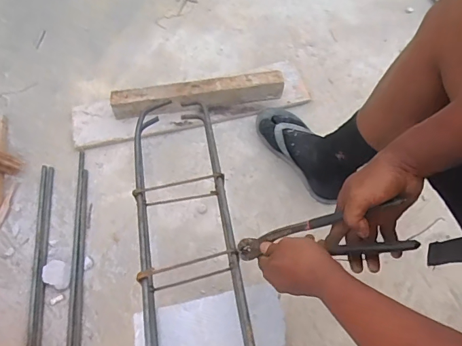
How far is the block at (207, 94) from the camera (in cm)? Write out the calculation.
Edge pixels: (111, 107), (283, 83)
Real size ≈ 40.3 cm
Size in pixels = √((283 − 111)² + (107 − 83)²) = 174 px
Focal length ≈ 400 px
Depth = focal length × real size / size in pixels = 400 × 40.3 / 174 = 92.6 cm
